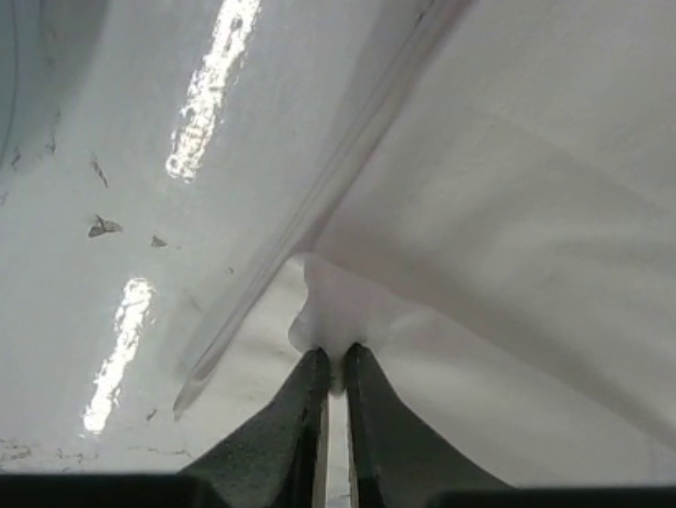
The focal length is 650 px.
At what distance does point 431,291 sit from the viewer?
6.83 inches

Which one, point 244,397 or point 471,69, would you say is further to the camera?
point 244,397

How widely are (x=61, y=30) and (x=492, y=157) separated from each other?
0.101 m

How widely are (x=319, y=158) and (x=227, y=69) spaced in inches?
1.15

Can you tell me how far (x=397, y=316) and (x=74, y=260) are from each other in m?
0.092

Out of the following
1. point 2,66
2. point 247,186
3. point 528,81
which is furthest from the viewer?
point 247,186

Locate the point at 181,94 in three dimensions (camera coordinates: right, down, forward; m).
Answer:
(-0.036, -0.037, 0.151)

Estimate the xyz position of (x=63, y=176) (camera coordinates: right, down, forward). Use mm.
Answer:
(-70, -20, 166)

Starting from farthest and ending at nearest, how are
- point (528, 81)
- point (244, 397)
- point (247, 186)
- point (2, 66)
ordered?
point (244, 397) → point (247, 186) → point (528, 81) → point (2, 66)

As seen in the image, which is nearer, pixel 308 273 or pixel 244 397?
pixel 308 273

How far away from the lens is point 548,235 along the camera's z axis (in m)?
0.161

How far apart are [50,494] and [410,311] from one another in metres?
0.145

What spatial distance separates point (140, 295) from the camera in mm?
186

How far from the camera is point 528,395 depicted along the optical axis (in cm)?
19.0

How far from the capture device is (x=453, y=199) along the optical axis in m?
0.158

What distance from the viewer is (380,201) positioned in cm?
15.9

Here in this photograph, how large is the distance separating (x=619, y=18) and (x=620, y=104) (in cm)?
1.8

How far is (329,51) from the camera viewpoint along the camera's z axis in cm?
14.2

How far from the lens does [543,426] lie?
196mm

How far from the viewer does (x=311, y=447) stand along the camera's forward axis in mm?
93

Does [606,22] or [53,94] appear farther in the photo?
[53,94]

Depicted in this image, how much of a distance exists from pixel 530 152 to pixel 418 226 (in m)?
0.032

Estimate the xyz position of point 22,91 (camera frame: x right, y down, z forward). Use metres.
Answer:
(-0.069, -0.036, 0.143)
